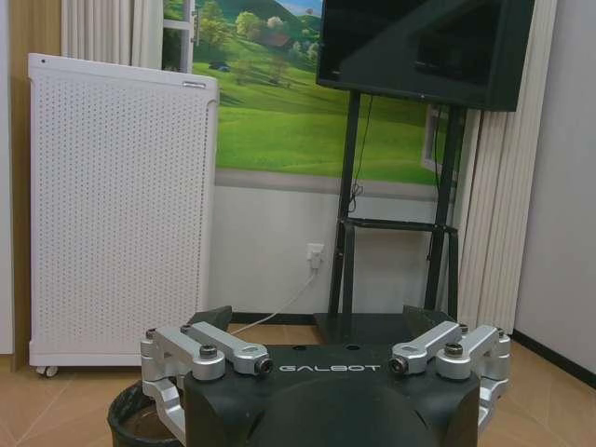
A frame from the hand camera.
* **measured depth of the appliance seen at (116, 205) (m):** 1.186
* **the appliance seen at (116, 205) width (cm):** 55.7
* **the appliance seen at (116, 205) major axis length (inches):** 38.8
